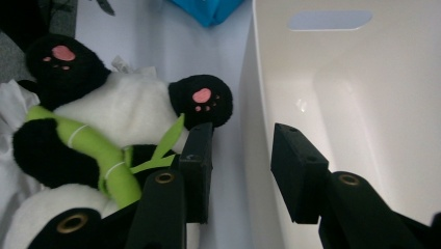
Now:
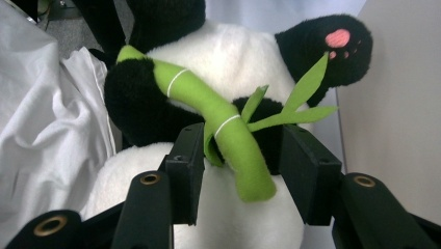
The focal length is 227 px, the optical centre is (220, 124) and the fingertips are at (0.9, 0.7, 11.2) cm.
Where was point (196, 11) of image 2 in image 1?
[93, 76]
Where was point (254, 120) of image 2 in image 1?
[134, 165]
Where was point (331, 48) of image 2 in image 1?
[196, 103]
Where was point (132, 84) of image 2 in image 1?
[36, 142]
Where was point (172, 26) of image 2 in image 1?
[71, 91]
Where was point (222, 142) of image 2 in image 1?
[109, 184]
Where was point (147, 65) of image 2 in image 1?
[49, 125]
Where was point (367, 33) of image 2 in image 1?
[226, 88]
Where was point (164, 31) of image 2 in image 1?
[65, 94]
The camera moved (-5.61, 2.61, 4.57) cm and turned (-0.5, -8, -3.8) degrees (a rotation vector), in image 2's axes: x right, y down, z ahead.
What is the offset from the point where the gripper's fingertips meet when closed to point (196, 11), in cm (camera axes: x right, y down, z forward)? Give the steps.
In image 1: (93, 76)
Lens distortion: small
Without the rotation = (93, 76) rotated by (0.5, 8, 3.8) degrees = (135, 70)
Shift in x = 135 - 196 = -61 px
Pixels from centre = 135 - 220 = -85 px
Depth = (focal length * move right - pixels from centre * move ahead) / shift = (227 * (-5.61) - (-85) * 4.57) / (-61) = (-1273.47 - (-388.45)) / (-61) = -885.02 / (-61) = 14.5 cm
Right of the camera = (x - centre x) * depth / focal length = (196 - 220) * 14.5 / 227 = -1.5 cm
Down from the camera = (y - centre y) * depth / focal length = (11 - 124) * 14.5 / 227 = -7.2 cm
Offset = (right, down, depth) - fingertips = (-1.5, -7.2, 14.5) - (0.9, 0.7, 11.2) = (-2.4, -7.9, 3.3) cm
Would closing now pinch that exact spot? no
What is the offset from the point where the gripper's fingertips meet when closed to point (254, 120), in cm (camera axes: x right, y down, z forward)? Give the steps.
In image 1: (134, 165)
Lens distortion: small
Without the rotation = (134, 165) rotated by (0.5, 8, 3.8) degrees = (166, 157)
Shift in x = 166 - 254 = -88 px
Pixels from centre = 166 - 220 = -54 px
Depth = (focal length * move right - pixels from centre * move ahead) / shift = (227 * (-5.61) - (-54) * 4.57) / (-88) = (-1273.47 - (-246.78)) / (-88) = -1026.69 / (-88) = 11.7 cm
Right of the camera = (x - centre x) * depth / focal length = (254 - 220) * 11.7 / 227 = 1.8 cm
Down from the camera = (y - centre y) * depth / focal length = (120 - 124) * 11.7 / 227 = -0.2 cm
Offset = (right, down, depth) - fingertips = (1.8, -0.2, 11.7) - (0.9, 0.7, 11.2) = (0.9, -0.9, 0.5) cm
Would closing now pinch that exact spot? maybe
